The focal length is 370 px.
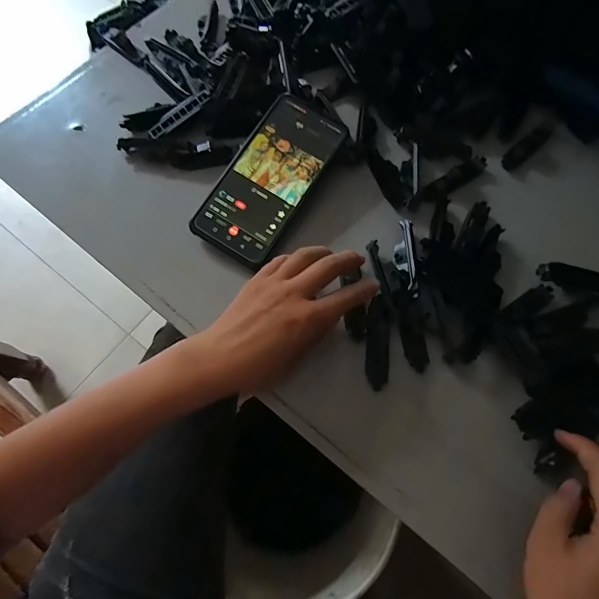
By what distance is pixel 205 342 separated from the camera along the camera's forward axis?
26.7cm

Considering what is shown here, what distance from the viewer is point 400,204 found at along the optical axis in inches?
14.41

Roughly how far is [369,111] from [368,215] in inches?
5.04

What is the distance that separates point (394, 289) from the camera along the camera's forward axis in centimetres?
32.2

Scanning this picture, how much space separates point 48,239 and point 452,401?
1.113 metres

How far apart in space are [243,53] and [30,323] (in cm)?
88.7

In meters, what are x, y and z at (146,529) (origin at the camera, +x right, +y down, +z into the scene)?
(-0.165, 0.248, 0.397)

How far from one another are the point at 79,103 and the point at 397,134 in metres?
0.354

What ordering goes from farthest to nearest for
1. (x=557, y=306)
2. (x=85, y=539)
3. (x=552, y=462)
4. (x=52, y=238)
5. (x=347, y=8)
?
(x=52, y=238)
(x=347, y=8)
(x=85, y=539)
(x=557, y=306)
(x=552, y=462)

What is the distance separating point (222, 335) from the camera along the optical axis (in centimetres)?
27.0

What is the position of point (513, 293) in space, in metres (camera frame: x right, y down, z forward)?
(0.196, -0.005, 0.338)

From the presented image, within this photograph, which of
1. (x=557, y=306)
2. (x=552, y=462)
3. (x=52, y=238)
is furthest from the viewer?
(x=52, y=238)

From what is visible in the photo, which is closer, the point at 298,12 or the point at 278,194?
the point at 278,194

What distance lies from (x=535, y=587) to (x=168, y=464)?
35.5 centimetres

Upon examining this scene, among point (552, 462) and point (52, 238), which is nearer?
point (552, 462)

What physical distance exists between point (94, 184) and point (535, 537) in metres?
0.476

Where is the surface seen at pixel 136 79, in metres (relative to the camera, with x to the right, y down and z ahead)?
(-0.189, -0.256, 0.429)

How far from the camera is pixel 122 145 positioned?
0.384 metres

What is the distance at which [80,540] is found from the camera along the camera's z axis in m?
0.369

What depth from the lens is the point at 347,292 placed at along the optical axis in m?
0.283

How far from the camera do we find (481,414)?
294 millimetres

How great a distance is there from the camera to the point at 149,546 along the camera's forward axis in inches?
15.52

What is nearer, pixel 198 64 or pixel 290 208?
pixel 290 208
